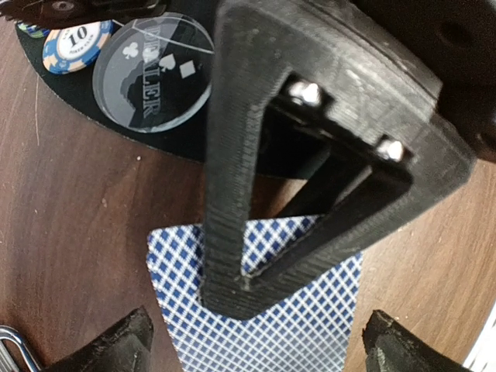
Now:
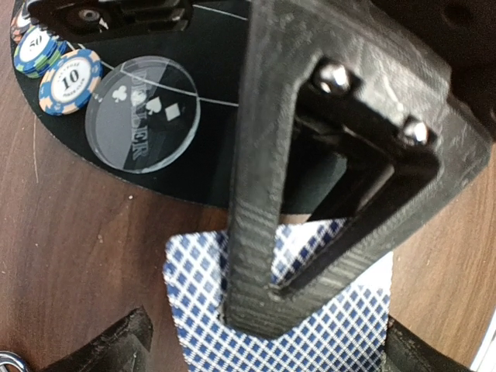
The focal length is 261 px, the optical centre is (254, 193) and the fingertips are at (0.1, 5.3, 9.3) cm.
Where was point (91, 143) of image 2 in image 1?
[98, 101]
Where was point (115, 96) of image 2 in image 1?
[125, 53]
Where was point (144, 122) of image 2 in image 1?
[156, 78]
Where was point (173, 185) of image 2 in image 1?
[185, 146]
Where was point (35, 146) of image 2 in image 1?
[37, 107]
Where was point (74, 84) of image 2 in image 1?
[82, 40]
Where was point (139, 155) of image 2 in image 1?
[149, 113]
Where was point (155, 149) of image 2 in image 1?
[167, 107]
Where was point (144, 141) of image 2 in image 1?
[156, 98]
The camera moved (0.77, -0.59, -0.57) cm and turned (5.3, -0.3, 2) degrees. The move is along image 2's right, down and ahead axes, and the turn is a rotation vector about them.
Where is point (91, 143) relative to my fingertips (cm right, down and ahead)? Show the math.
Match in image 1: (98, 101)
Lens distortion: large, but it mostly cancels out here
With the camera's turn undone = (98, 101) rotated by (-5.3, 0.3, -2) degrees = (101, 133)
Disparity in x = 101 − 91 = 10 px
Pixels from centre = 101 − 254 = -153 px
Depth = (focal length × move right − pixels from centre × move ahead) / disparity = (261 × 0.77 − (-153) × (-0.57)) / 10 = (200.97 − 87.21) / 10 = 113.76 / 10 = 11.4 cm
Right of the camera ≈ -8.3 cm
Down from the camera ≈ -2.6 cm
From the fingertips = (right, down, depth) − fingertips = (-8.3, -2.6, 11.4) − (0.1, 5.3, 9.3) = (-8.4, -7.9, 2.1) cm
Would the fingertips close on that exact spot? no
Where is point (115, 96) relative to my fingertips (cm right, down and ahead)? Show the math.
Match in image 1: (125, 53)
Lens distortion: too large to triangulate
Estimated depth ≈ 11.4 cm
Right of the camera ≈ -7.1 cm
Down from the camera ≈ -5.0 cm
From the fingertips = (right, down, depth) − fingertips = (-7.1, -5.0, 11.4) − (0.1, 5.3, 9.3) = (-7.2, -10.3, 2.1) cm
Would the fingertips close on that exact spot? no
